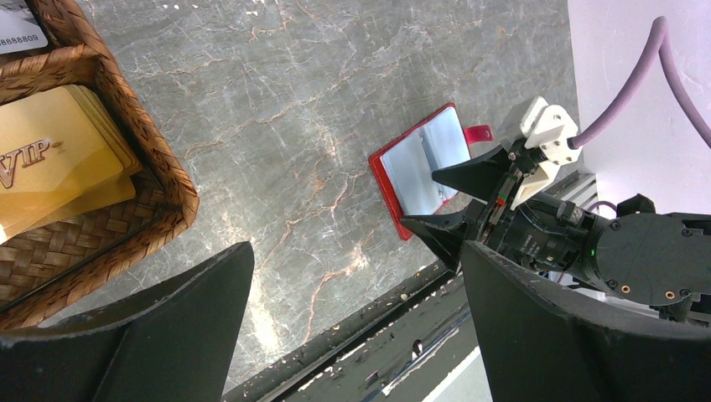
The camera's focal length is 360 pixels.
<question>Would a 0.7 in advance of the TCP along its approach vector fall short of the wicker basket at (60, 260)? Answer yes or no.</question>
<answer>yes</answer>
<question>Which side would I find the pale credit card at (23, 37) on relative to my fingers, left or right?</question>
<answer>left</answer>
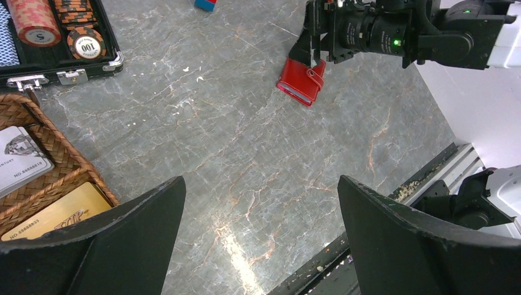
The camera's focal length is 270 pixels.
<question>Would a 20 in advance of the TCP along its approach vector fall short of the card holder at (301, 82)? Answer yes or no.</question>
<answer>no</answer>
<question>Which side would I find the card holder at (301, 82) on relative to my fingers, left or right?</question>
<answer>right</answer>
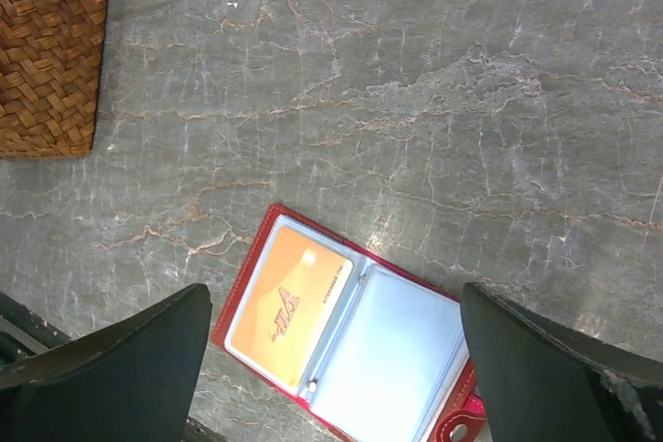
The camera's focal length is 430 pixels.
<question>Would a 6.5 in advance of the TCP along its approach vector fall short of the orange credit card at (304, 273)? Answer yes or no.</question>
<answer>no</answer>
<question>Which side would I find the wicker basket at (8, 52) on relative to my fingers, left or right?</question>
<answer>left</answer>
